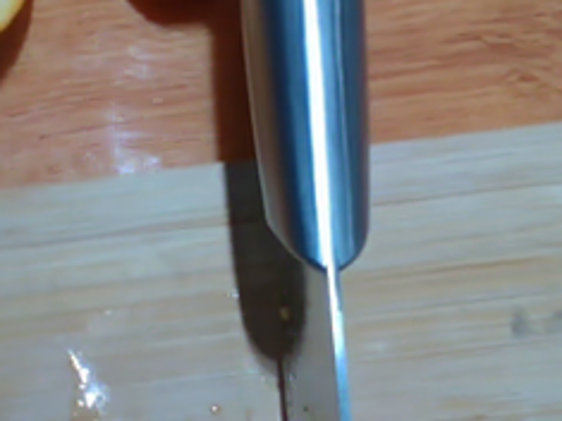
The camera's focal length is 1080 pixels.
the spot at <391, 233> z-depth ... 0.286 meters
the spot at <63, 58> depth estimate ... 0.305 meters
the spot at <63, 185> distance from lens ... 0.279 meters
the spot at <17, 60> depth value ... 0.304 meters
camera range to the spot at <27, 120> ... 0.301 meters
depth of the spot at <386, 257> ... 0.284 meters
sensor-to-spot at <130, 75> distance ... 0.306 meters
range the spot at <391, 233> to the spot at <130, 75> ... 0.086 meters
